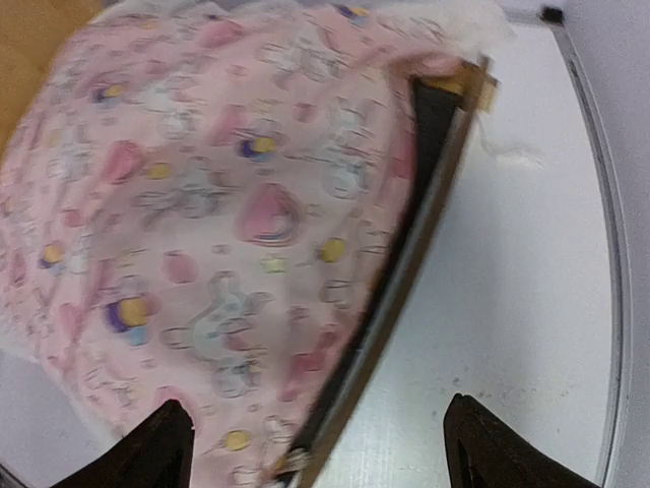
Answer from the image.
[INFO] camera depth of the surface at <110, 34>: 8.6in
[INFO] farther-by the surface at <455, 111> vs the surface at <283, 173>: 1.8in
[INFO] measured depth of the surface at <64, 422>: 13.3in
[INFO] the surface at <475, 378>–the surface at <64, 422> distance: 19.3in
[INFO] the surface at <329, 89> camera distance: 7.7in
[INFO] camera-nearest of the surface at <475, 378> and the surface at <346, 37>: the surface at <346, 37>
